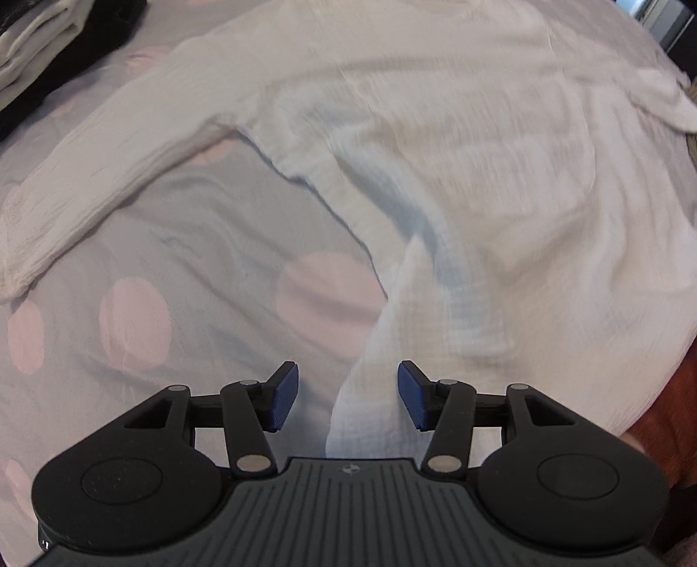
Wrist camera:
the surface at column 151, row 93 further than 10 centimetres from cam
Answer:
Yes
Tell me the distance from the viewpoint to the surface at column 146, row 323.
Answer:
Approximately 20.3 centimetres.
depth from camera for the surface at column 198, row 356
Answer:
Its depth is about 20.1 centimetres.
